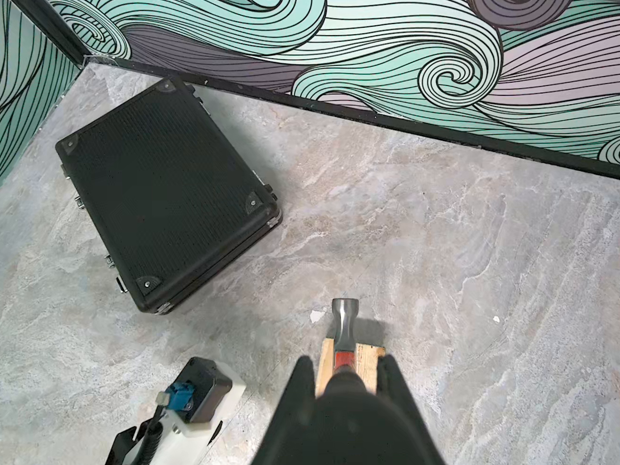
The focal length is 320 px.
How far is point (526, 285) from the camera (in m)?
0.459
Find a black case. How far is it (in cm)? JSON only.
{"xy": [180, 207], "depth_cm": 44.0}
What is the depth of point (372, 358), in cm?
38.2
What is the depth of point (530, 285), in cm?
45.9
